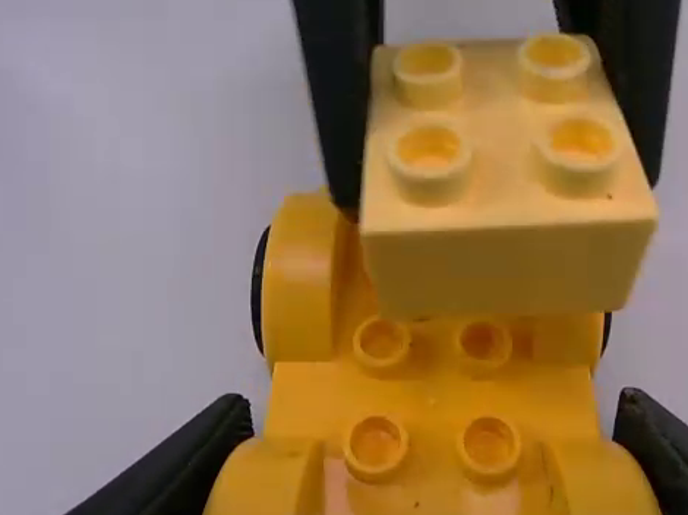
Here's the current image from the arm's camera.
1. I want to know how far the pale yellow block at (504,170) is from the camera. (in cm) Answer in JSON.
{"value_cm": 6.6}
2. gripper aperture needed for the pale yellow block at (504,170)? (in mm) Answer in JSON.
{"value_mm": 32}
